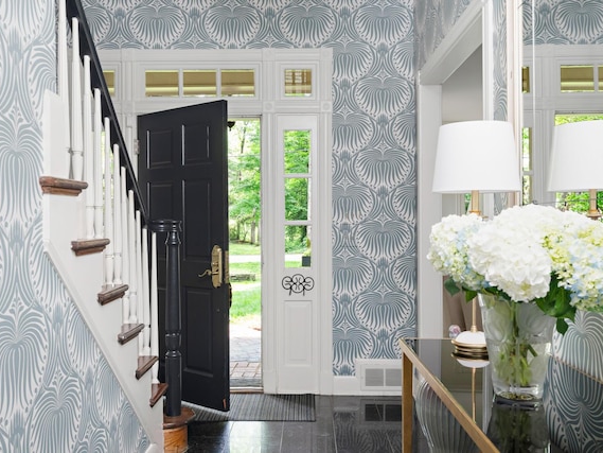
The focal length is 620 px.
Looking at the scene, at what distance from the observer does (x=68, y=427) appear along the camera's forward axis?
2.02 meters

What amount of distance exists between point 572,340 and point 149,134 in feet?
12.3

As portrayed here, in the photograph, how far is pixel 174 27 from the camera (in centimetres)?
489

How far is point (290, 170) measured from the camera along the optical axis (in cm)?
485

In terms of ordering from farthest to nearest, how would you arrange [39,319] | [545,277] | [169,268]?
[169,268] → [39,319] → [545,277]

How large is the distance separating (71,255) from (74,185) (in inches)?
9.2

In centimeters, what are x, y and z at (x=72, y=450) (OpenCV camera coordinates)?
(-76, 74, 206)

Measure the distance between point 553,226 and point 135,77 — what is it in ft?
13.7

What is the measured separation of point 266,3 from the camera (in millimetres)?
4885

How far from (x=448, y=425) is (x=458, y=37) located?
2.38m

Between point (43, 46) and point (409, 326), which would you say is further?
point (409, 326)

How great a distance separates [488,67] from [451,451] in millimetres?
1921

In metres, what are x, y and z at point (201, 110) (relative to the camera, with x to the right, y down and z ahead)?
(-0.72, -0.83, 4.48)

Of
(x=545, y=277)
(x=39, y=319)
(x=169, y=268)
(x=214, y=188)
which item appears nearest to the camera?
(x=545, y=277)

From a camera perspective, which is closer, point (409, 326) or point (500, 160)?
point (500, 160)

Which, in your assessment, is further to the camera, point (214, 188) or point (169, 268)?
point (214, 188)

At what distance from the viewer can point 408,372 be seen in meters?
2.47

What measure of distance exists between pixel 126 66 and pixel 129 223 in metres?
2.33

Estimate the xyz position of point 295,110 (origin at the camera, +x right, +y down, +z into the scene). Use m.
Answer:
(-0.05, -0.90, 4.82)

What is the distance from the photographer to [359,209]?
4879 mm

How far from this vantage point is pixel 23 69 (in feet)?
5.82

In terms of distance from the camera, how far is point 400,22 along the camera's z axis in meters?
4.87

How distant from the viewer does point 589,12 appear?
66.8 inches
